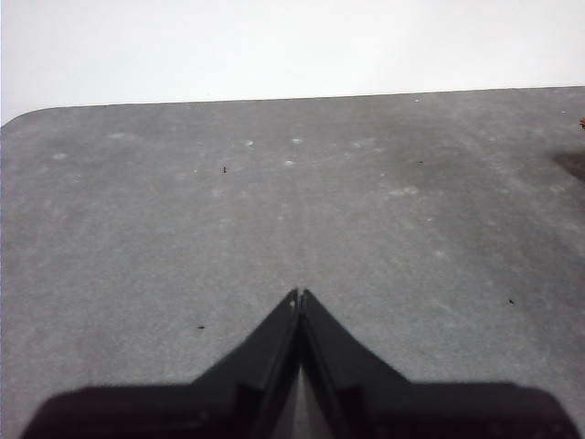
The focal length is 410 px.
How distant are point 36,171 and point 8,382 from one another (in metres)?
0.308

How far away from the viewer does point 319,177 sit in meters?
0.459

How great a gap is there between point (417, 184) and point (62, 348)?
1.149 ft

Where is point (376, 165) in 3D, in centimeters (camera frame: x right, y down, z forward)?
(9.0, -6.4, 48.5)

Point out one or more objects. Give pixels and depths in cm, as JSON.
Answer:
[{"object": "counter", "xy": [273, 211], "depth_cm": 39.9}]

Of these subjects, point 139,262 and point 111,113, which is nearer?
point 139,262

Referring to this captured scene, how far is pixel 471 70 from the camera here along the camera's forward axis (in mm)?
715

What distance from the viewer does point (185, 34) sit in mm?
639

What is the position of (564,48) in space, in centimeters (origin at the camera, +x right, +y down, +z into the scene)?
(45.2, -29.4, 70.9)

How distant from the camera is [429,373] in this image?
0.801ft

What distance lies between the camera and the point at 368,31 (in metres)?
0.664

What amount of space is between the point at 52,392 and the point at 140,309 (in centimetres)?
7.2

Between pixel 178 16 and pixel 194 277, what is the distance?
1.559 feet

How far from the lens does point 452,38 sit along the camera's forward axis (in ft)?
2.242

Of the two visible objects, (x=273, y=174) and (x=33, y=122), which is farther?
(x=33, y=122)

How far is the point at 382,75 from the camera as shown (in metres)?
0.704

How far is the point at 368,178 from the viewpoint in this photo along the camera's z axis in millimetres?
456

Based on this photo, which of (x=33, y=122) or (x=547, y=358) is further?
(x=33, y=122)
